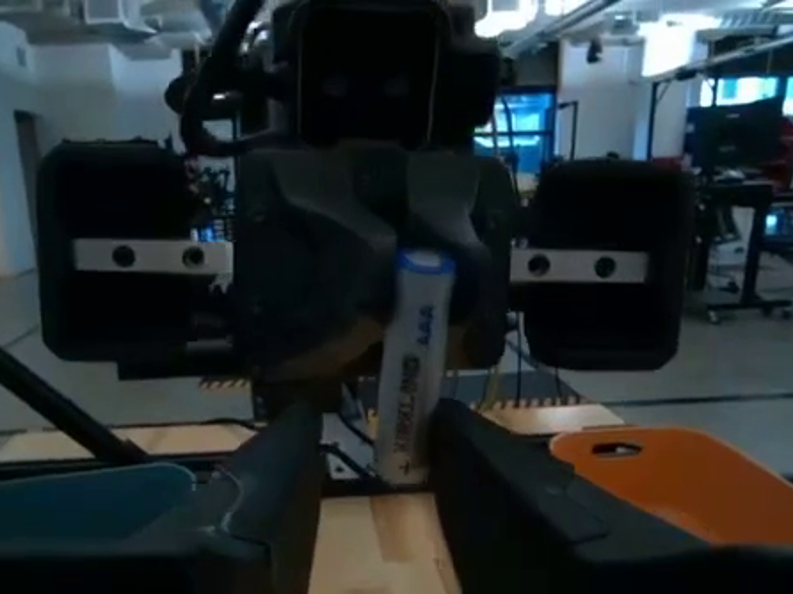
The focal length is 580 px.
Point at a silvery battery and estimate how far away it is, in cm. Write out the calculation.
Position in the image: (411, 374)
Endpoints: (397, 482), (428, 251)
Apparent size = sqrt((428 - 397)^2 + (482 - 251)^2) = 233 px
Actual size: about 4.1 cm
Depth = focal length * actual size / apparent size = 580 * 4.1 / 233 = 10.2 cm
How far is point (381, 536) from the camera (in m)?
0.503
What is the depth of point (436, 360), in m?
0.098
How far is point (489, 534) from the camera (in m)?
0.076
